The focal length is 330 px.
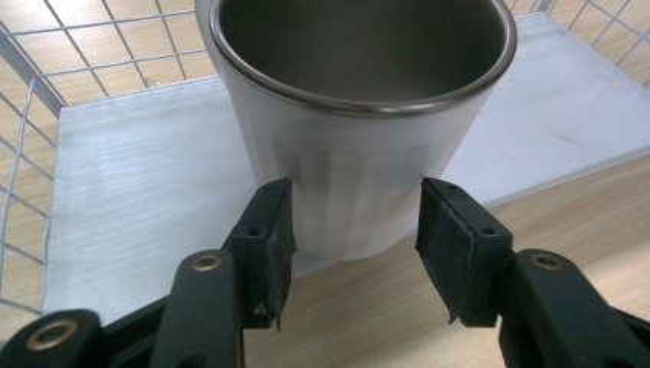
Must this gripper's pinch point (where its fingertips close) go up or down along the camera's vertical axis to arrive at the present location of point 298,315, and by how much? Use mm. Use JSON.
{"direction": "down", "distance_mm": 55}

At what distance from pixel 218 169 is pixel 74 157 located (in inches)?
3.29

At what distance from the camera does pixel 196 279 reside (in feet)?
0.21

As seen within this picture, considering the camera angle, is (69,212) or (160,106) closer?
(69,212)

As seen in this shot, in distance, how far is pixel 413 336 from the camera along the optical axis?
0.16m

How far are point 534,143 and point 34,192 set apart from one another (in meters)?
0.30

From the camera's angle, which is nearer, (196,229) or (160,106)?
(196,229)

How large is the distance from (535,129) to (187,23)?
283mm

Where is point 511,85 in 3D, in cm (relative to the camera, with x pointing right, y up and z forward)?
(13.5, 7.2, 24.1)

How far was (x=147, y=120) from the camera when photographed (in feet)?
0.68

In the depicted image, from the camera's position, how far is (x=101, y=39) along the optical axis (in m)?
0.27

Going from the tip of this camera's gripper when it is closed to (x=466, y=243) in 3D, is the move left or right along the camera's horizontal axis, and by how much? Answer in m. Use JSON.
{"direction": "right", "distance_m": 0.022}

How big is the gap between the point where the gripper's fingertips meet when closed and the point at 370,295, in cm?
7.2

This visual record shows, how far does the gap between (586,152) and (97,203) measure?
0.29 metres

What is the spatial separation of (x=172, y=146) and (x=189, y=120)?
0.02m

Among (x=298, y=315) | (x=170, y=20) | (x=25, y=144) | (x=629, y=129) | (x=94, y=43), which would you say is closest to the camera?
(x=298, y=315)

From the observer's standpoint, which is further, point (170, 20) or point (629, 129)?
point (170, 20)

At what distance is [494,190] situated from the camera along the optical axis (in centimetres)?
18.9

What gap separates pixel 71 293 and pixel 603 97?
1.132 feet

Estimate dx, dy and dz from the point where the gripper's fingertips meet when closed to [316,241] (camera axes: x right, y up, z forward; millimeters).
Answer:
(-13, -18, 36)

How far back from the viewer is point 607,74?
0.25 metres

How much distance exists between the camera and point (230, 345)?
0.163ft

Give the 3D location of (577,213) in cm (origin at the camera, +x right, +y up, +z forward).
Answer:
(15.2, -1.8, 19.9)

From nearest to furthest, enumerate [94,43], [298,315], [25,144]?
[298,315], [25,144], [94,43]

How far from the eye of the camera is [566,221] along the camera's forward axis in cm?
19.6

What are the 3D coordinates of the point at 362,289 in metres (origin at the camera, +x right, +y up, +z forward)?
(0.019, -0.053, 0.168)

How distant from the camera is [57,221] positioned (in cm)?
16.6
